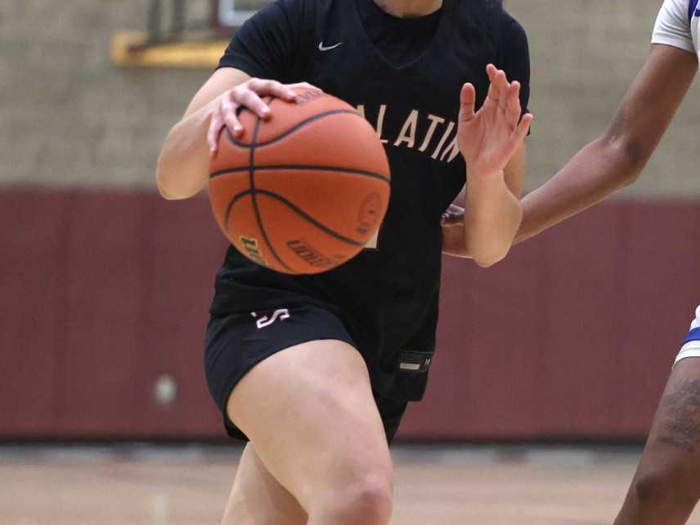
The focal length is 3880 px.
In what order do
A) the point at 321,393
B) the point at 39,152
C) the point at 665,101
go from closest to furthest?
the point at 321,393
the point at 665,101
the point at 39,152

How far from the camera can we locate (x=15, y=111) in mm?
29268

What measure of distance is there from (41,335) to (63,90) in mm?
1847

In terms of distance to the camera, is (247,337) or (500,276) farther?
(500,276)

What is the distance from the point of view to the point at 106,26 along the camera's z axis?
96.3 feet

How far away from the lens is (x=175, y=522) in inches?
725

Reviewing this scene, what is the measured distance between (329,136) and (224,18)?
67.1ft

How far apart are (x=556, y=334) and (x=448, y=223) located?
952 inches

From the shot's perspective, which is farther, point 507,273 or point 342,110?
point 507,273

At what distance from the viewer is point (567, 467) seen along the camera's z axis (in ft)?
93.9

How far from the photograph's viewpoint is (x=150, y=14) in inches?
1154

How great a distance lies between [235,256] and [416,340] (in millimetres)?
344

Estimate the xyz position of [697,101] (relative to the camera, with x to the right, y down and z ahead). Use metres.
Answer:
(2.75, -1.28, 30.70)

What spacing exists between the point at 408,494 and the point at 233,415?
16635 mm

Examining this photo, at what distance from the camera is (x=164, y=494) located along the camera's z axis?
21.9m

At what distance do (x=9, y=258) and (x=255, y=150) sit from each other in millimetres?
23235

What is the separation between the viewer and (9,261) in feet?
95.6

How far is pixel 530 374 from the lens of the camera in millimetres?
30943

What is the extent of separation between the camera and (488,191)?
6.56 metres

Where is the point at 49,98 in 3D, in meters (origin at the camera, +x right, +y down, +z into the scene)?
(-2.26, -1.24, 29.32)

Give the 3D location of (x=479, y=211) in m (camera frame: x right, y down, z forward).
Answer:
(0.22, -0.09, 6.60)

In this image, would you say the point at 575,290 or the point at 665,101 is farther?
the point at 575,290

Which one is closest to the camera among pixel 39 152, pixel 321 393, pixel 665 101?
pixel 321 393
